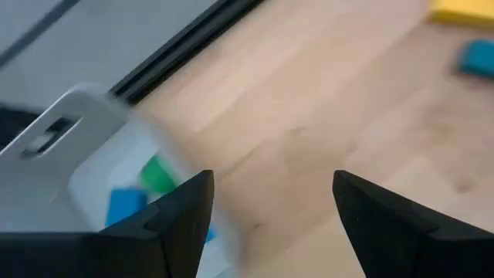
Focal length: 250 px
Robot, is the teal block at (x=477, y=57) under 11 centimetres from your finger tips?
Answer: no
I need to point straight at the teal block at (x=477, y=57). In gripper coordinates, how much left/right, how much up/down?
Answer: 17.9 centimetres to the right, 5.1 centimetres up
